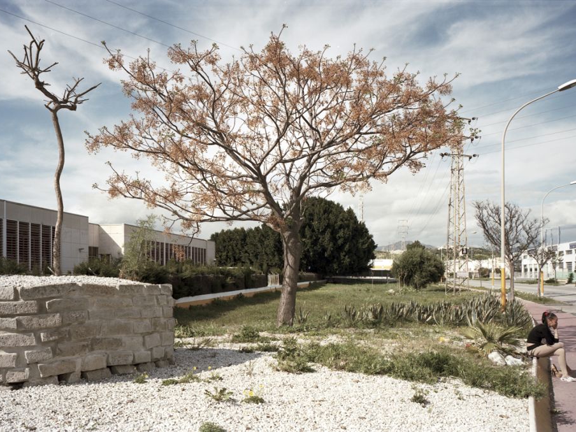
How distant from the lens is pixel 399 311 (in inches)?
526

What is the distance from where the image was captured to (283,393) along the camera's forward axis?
5.89 metres

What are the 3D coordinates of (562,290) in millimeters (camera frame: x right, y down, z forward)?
(24617, 6718, 41960)

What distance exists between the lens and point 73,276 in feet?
23.0

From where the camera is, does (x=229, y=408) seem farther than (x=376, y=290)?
No

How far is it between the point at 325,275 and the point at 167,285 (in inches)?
1593

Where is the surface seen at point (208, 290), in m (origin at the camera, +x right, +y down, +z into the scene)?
(-3.81, 3.56, 22.52)

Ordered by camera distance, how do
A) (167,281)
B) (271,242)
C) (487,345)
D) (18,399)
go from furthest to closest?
(271,242) → (167,281) → (487,345) → (18,399)

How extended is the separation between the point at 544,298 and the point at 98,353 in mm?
28321

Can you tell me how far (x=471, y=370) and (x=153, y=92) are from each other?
9.68 m

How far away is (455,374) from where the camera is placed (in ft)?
23.7

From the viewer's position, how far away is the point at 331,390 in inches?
240

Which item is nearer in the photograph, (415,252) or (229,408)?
(229,408)

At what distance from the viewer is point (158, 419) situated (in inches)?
192

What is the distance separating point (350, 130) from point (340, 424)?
867 centimetres

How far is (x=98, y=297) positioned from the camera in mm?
6229

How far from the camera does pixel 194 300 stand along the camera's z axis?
64.9ft

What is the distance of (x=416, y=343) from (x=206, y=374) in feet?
15.7

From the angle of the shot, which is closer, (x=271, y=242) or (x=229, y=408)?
(x=229, y=408)

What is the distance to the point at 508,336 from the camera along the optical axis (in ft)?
32.3

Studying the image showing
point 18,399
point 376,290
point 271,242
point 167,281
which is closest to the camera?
point 18,399

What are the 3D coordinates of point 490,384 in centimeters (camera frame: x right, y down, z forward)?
(300, 249, 691)

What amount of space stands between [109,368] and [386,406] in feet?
12.2
